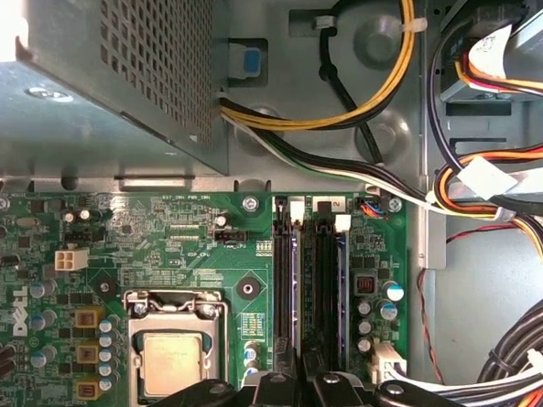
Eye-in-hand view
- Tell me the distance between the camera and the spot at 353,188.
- Maybe 7.3 in.
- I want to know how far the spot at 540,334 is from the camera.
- It's about 5.0 in away.
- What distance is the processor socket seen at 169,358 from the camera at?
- Somewhere near 7.1 in.
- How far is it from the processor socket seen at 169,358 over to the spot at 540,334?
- About 6.3 in.
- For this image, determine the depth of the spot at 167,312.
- 7.1 in.
